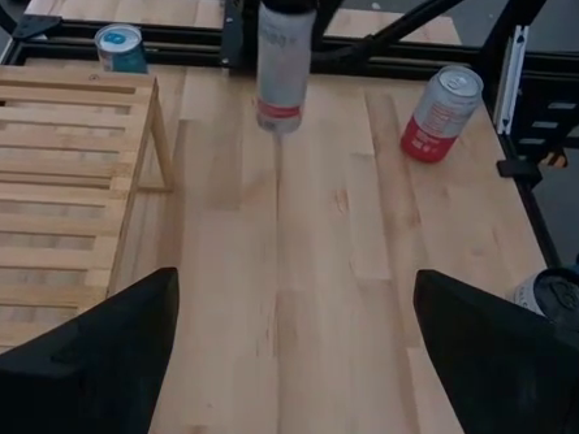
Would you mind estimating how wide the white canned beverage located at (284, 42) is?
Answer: around 5.5 centimetres
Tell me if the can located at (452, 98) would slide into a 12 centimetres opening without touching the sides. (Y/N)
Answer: Y
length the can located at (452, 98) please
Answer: around 12.5 centimetres
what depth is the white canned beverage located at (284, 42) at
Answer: around 41.7 centimetres
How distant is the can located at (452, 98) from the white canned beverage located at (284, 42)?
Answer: around 21.6 centimetres
